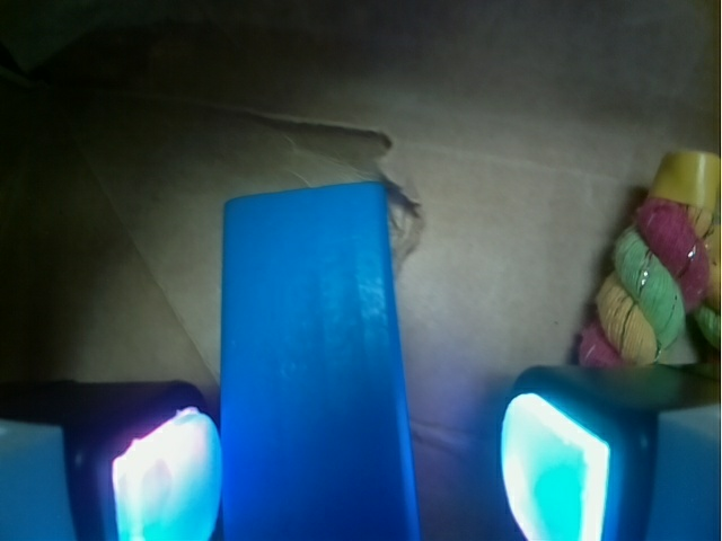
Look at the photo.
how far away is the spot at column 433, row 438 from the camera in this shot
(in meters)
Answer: 0.073 meters
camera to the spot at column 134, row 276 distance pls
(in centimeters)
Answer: 7.9 centimeters
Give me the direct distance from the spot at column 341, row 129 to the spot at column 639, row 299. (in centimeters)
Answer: 6.7 centimeters
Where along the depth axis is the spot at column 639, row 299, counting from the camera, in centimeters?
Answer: 6.5 centimeters
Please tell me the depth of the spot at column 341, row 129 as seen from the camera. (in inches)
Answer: 3.2 inches
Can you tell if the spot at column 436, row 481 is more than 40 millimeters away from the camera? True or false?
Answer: true
